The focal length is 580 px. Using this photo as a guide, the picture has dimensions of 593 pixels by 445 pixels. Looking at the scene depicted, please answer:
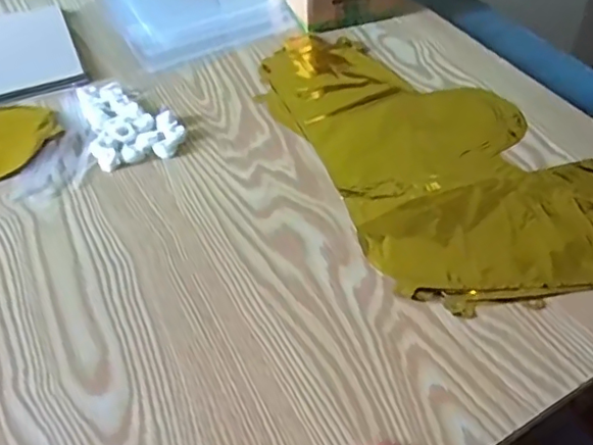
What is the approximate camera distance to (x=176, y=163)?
0.550 meters

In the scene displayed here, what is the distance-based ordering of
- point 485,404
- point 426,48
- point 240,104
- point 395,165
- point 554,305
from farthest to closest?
point 426,48, point 240,104, point 395,165, point 554,305, point 485,404

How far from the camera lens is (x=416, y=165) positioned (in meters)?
0.530

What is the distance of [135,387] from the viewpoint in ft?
1.306

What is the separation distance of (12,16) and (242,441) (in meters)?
0.630

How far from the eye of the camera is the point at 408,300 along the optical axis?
1.388ft

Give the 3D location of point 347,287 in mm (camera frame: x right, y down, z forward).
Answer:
(39, 49, 441)

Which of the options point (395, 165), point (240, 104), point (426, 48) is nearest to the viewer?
point (395, 165)

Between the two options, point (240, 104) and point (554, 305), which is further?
point (240, 104)

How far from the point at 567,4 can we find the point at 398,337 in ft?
5.223

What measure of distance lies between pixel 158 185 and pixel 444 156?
10.37 inches

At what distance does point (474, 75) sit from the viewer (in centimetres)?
62.4

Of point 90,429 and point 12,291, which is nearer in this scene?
point 90,429

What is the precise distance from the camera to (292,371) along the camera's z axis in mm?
395

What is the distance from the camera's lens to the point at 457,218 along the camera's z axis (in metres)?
0.475

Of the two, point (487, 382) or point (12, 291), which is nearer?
point (487, 382)

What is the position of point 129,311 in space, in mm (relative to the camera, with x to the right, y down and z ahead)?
(-121, 65, 441)

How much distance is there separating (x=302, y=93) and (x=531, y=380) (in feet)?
1.220

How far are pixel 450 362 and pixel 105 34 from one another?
1.873ft

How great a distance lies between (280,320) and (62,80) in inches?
15.87

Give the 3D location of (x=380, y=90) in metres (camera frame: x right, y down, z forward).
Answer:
(0.090, -0.141, 0.611)

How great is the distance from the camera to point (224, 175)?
53.6 centimetres

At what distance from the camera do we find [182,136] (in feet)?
1.868
